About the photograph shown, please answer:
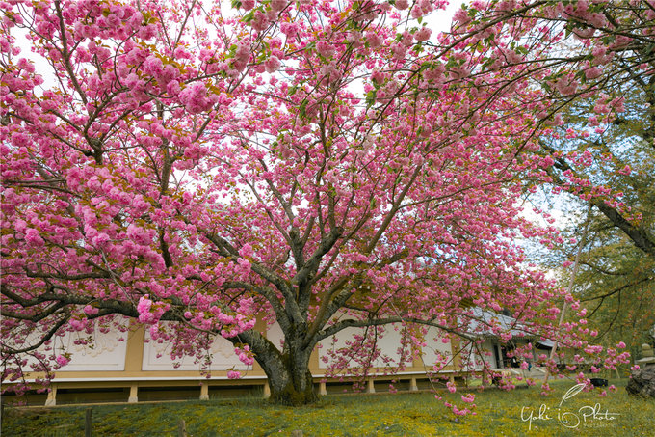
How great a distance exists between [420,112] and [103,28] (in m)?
5.14

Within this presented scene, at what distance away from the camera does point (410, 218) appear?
10.2 metres

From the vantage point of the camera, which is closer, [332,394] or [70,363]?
[70,363]

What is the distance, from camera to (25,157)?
15.3 feet

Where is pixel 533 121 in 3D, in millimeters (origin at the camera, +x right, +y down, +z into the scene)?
(2932, -1387, 5355)

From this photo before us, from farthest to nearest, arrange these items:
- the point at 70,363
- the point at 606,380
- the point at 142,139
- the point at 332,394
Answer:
the point at 606,380
the point at 332,394
the point at 70,363
the point at 142,139

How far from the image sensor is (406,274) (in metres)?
10.3

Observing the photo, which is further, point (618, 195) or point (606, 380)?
point (606, 380)

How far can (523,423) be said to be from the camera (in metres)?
7.47

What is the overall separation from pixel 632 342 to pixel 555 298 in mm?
5977

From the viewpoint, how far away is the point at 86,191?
485 centimetres

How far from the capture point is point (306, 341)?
29.7 feet

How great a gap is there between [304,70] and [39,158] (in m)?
4.49

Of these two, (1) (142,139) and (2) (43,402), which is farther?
(2) (43,402)

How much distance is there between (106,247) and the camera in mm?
4371

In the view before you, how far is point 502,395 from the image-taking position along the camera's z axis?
13.3 m

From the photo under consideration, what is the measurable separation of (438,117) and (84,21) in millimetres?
4762

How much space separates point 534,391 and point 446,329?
29.2 ft

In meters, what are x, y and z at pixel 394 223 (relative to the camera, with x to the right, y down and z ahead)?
(1.85, 0.13, 10.40)

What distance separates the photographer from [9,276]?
616 cm

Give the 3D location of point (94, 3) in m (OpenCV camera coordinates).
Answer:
(-2.33, -2.15, 3.77)

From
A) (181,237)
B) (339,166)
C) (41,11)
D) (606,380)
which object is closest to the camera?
(41,11)

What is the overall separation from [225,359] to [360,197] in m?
8.02
